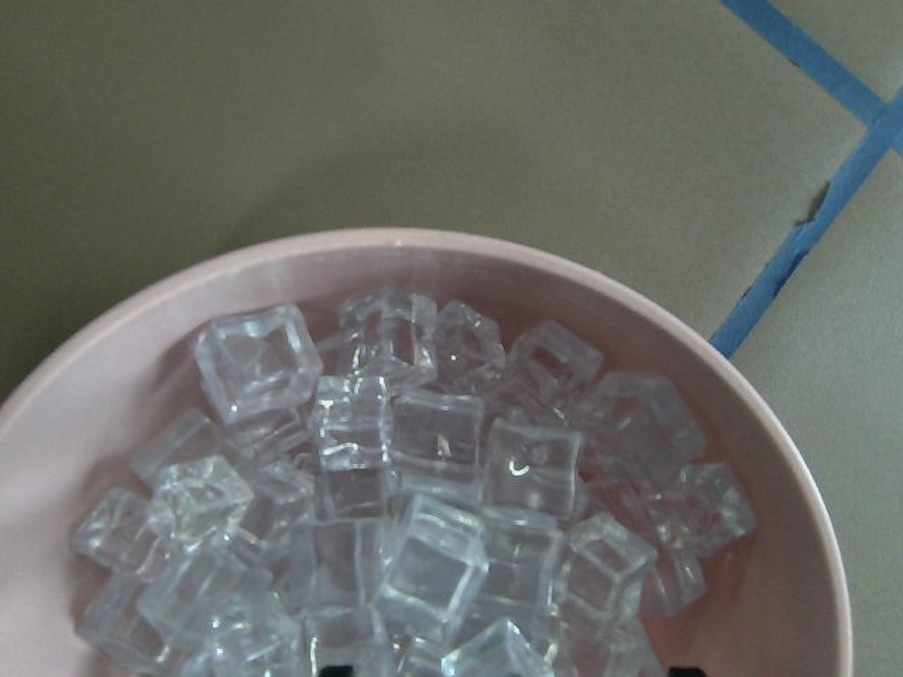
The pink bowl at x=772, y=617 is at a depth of 163 mm.
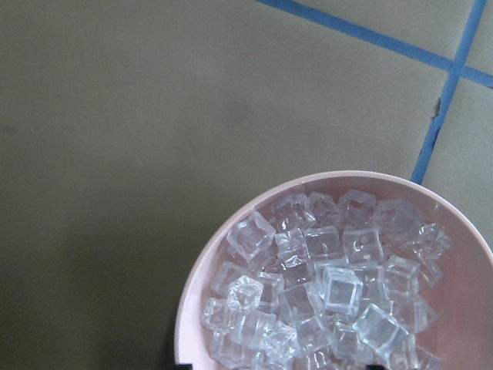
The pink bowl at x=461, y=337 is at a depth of 246 mm.
